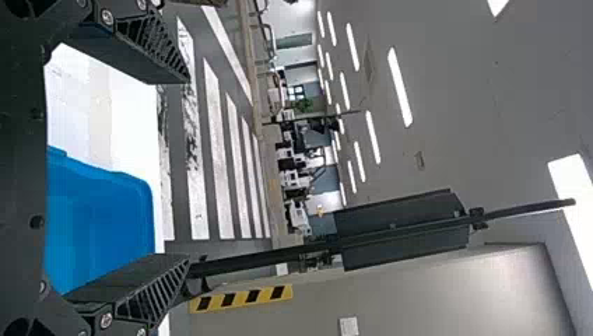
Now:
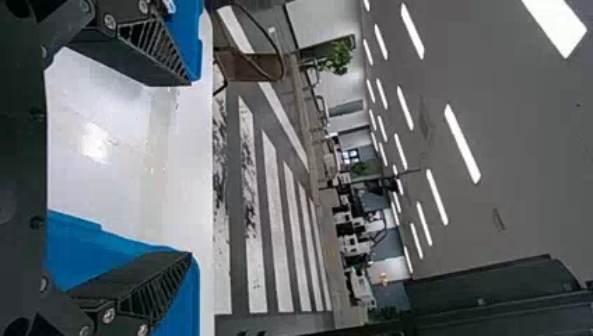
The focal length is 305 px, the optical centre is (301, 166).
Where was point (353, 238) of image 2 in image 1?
[293, 173]
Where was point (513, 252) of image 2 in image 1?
[428, 188]
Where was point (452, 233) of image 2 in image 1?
[382, 171]
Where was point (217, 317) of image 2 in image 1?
[164, 243]
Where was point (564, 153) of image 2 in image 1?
[479, 104]
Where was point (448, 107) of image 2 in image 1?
[392, 50]
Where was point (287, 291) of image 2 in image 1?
[228, 220]
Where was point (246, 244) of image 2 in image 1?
[188, 176]
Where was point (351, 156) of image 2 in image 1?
[297, 92]
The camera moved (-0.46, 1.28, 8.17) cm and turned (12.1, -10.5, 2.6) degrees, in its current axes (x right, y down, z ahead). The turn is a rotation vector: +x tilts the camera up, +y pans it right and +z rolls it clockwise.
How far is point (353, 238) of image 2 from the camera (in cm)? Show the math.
Match in image 1: (293, 173)
Lens distortion: small
Without the rotation = (293, 173) rotated by (-12.1, 10.5, -2.6) degrees = (352, 238)
Parallax in x = 352 - 353 = -1 px, too small to triangulate
Depth by eye ≈ 957.1 cm
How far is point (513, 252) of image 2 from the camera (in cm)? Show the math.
Match in image 1: (428, 188)
Lens distortion: small
Without the rotation = (428, 188) rotated by (-12.1, 10.5, -2.6) degrees = (509, 253)
Parallax in x = 509 - 513 = -4 px, too small to triangulate
Depth by eye ≈ 372.9 cm
